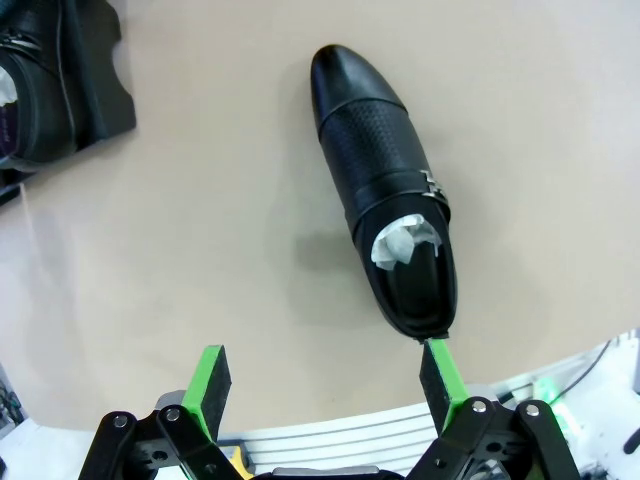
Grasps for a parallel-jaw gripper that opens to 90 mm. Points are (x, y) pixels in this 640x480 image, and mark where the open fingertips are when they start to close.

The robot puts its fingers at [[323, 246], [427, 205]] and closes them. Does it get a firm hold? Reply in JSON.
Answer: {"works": false, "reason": "finger_hits_object"}

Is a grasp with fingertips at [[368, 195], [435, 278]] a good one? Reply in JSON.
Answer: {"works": false, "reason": "slips"}

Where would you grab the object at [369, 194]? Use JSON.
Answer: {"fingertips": [[349, 246], [452, 208]]}

